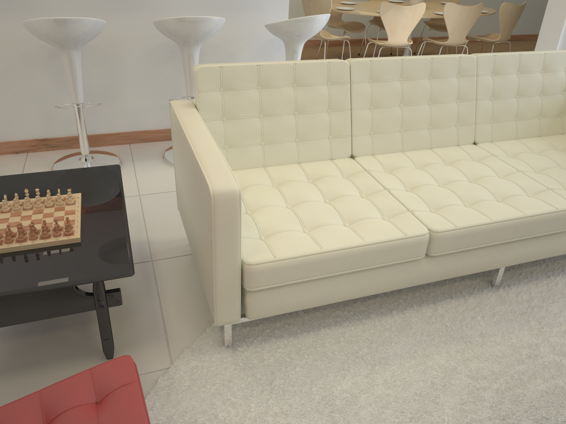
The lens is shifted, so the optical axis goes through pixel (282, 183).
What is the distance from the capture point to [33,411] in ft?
4.17

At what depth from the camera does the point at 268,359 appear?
1.90m

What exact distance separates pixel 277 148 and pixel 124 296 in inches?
38.9

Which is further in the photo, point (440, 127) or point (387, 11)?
point (387, 11)

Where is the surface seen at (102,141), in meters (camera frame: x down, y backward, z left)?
(-0.31, -3.63, 1.34)

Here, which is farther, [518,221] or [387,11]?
[387,11]

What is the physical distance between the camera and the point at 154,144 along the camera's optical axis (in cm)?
372

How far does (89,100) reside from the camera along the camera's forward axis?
348 centimetres

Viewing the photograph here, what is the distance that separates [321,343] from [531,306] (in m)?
1.01

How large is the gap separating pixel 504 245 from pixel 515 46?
6.83 metres

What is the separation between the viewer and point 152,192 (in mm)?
3051

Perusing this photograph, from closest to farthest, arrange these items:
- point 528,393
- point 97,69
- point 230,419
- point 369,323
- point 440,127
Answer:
point 230,419 < point 528,393 < point 369,323 < point 440,127 < point 97,69

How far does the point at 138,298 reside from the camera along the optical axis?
2185 millimetres

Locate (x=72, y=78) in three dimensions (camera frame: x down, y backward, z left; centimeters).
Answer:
(-65, -301, 130)

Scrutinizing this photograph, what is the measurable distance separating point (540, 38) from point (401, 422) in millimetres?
4446

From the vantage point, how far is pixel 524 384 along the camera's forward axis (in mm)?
1839

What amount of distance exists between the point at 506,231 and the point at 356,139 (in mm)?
848

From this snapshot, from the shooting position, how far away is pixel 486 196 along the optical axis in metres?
2.27

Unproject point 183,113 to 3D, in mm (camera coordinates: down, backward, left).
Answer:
(-311, -2180, 442)

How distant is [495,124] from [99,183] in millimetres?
2184

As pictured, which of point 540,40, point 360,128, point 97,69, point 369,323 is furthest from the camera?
point 540,40

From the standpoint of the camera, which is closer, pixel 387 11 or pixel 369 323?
pixel 369 323

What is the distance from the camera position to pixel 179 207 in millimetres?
2487
